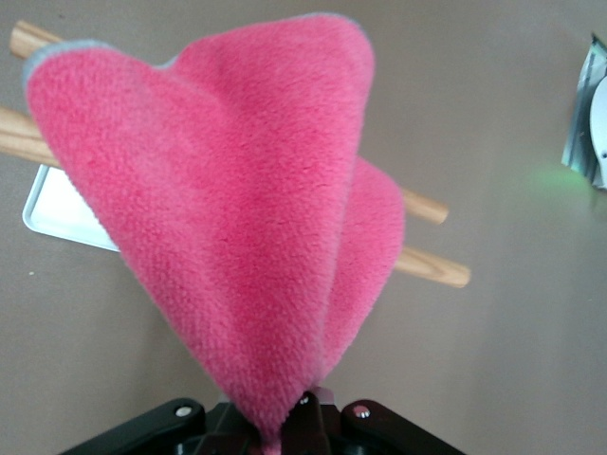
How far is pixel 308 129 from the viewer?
132 mm

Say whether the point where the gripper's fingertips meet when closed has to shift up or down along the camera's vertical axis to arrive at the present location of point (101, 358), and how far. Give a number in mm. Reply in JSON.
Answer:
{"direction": "down", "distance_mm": 22}

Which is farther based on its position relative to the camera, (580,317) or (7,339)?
(580,317)

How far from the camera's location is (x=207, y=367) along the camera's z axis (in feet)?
0.356

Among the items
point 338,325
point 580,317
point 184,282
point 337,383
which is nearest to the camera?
point 184,282

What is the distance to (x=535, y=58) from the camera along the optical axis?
442 mm

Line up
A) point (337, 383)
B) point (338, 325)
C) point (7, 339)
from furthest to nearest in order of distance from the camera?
point (337, 383)
point (7, 339)
point (338, 325)

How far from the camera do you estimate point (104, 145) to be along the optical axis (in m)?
0.112

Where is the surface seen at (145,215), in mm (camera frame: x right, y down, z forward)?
(-49, -5, 112)

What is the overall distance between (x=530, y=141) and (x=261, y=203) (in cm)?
43.0

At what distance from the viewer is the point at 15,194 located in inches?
8.83

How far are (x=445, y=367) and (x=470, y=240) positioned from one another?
0.440 feet

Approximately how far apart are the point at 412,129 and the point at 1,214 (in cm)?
33.1

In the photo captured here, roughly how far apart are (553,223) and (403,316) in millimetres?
254

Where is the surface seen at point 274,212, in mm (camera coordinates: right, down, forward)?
(-11, -6, 125)

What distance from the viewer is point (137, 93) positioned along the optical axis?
0.123 m

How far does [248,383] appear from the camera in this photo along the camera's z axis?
109 millimetres

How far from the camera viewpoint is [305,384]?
0.112 m

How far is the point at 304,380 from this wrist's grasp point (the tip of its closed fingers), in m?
0.056

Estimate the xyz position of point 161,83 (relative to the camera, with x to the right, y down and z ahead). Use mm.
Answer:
(-52, -53, 131)

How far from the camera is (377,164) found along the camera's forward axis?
33.9cm

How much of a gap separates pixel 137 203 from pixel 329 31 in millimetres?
98

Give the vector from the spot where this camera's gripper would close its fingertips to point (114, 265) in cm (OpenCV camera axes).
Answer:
(-11.9, -3.9, 8.2)

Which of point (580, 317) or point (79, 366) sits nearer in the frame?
point (79, 366)

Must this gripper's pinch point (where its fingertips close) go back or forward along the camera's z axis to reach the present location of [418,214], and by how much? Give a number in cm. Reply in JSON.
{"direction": "forward", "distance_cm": 6.6}
